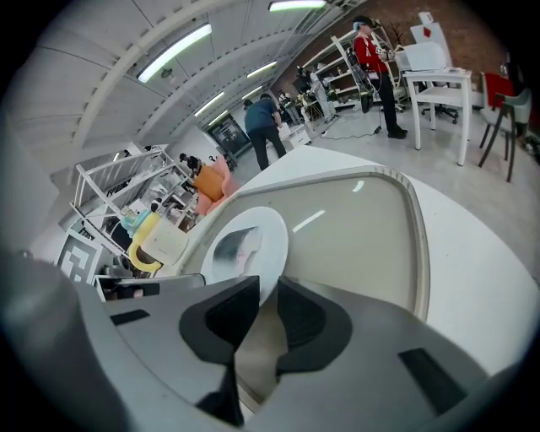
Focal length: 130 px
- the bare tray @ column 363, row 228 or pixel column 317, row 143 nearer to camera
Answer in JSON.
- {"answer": "bare tray @ column 363, row 228"}
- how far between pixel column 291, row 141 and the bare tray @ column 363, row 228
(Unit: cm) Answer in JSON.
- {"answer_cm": 265.6}
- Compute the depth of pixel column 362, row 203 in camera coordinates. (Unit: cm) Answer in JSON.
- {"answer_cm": 12.2}
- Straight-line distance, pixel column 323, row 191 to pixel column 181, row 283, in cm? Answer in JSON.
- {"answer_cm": 22.1}
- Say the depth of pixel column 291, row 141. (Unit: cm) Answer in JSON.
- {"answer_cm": 229.2}
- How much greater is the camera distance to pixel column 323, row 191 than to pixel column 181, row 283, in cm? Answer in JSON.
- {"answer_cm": 4.5}
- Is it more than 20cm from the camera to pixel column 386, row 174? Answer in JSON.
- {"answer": false}
